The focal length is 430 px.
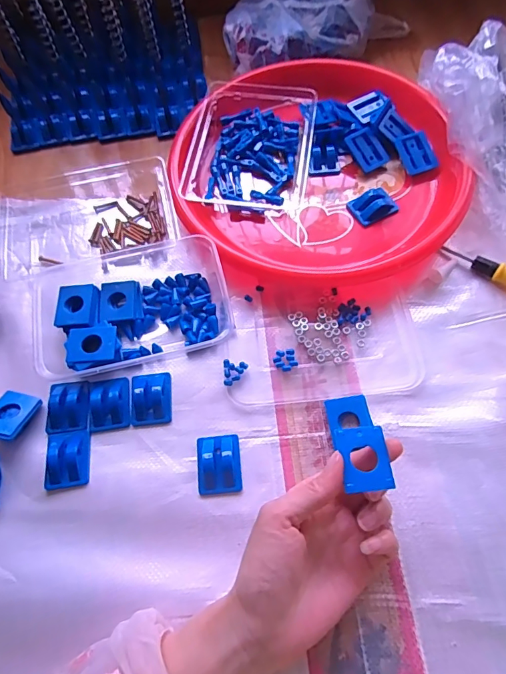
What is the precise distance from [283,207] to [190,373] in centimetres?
20.0

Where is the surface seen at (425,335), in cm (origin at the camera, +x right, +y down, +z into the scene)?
(15.4, -0.1, 38.4)

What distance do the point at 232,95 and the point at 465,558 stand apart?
50.1cm

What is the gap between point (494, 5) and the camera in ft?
1.902

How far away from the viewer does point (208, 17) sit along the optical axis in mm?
608

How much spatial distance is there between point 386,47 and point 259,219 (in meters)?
0.332

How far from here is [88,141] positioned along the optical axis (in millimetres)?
523

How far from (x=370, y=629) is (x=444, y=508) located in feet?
0.328

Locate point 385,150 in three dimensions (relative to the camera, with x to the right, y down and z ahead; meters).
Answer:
(0.143, -0.201, 0.464)

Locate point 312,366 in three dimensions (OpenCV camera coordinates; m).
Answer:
(0.051, 0.026, 0.376)

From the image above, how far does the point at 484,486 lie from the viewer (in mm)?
327

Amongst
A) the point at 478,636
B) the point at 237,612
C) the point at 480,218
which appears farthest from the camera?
the point at 480,218

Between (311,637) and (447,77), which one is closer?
(311,637)

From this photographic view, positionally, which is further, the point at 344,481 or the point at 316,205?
the point at 316,205

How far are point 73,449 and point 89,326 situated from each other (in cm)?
10.6

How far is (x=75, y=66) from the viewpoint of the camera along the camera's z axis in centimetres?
50.8

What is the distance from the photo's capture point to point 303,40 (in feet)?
1.683

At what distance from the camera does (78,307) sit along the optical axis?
1.287ft

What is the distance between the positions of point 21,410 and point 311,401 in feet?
0.799

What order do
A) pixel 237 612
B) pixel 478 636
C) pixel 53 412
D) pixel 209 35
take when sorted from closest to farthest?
1. pixel 237 612
2. pixel 478 636
3. pixel 53 412
4. pixel 209 35

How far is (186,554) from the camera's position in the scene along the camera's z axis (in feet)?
1.039

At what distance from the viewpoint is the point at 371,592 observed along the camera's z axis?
11.82 inches

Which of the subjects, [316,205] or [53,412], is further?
[316,205]
